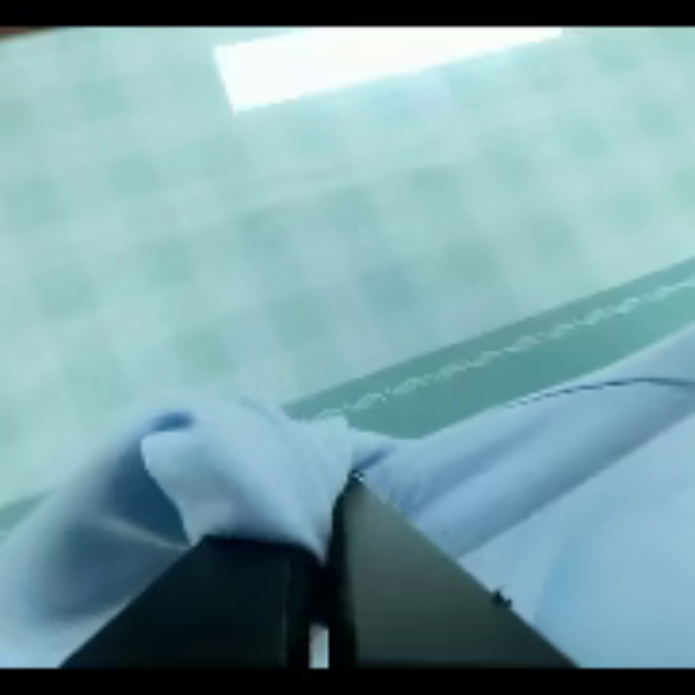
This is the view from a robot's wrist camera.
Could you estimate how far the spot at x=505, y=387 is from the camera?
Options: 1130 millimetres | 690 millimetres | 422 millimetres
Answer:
690 millimetres
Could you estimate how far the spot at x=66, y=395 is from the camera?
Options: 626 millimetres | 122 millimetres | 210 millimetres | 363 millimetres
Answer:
626 millimetres
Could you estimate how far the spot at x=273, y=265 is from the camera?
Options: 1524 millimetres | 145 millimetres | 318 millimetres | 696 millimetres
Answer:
696 millimetres
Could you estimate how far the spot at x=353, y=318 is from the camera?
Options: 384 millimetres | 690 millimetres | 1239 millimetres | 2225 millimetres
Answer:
690 millimetres
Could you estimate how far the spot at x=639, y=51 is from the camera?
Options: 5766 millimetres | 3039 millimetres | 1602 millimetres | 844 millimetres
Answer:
844 millimetres
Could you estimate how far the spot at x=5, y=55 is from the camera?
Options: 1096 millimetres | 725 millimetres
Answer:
725 millimetres
